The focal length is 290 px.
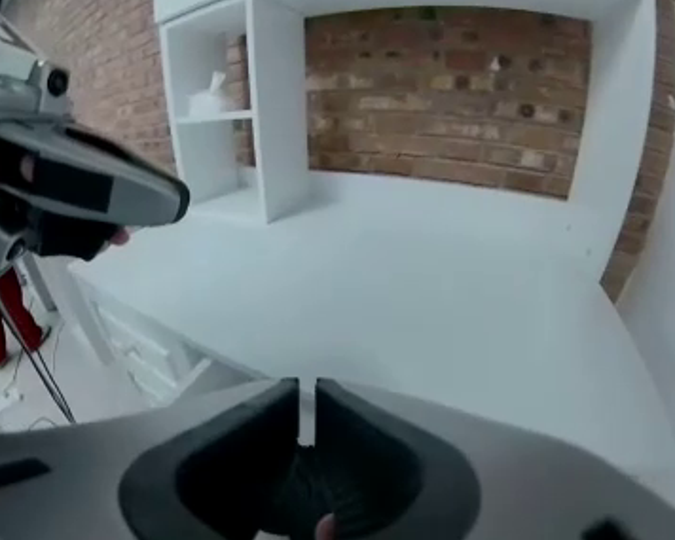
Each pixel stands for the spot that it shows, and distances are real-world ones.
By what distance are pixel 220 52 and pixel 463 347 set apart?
97.2 cm

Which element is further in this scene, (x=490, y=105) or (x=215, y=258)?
(x=490, y=105)

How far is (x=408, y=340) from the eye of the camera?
365 millimetres

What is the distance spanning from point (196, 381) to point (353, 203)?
0.617 meters

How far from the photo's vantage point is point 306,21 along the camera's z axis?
0.656m

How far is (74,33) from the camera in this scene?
2.902ft

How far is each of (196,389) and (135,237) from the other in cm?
46.1

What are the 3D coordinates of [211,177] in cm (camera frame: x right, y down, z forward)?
(-39.1, -28.7, 80.4)

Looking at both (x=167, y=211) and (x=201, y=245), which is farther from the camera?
(x=201, y=245)

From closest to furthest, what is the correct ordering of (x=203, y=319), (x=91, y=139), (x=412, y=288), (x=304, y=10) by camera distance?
(x=91, y=139) → (x=203, y=319) → (x=412, y=288) → (x=304, y=10)

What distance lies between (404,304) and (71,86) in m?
2.151

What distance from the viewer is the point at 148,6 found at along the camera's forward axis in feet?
2.404

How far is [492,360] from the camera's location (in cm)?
33.1

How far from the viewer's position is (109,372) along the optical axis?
1.000 metres

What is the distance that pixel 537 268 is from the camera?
510mm

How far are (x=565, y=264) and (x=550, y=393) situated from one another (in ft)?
1.198

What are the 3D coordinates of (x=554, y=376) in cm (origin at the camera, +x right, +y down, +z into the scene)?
(26.6, 13.3, 30.3)

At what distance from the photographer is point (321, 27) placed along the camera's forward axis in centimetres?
65.4

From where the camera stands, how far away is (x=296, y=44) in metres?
0.605

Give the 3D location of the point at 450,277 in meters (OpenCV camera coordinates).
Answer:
(0.195, 0.015, 0.485)

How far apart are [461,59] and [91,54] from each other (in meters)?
1.746

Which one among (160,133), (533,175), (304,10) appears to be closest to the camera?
(304,10)

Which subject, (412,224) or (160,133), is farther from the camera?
(160,133)
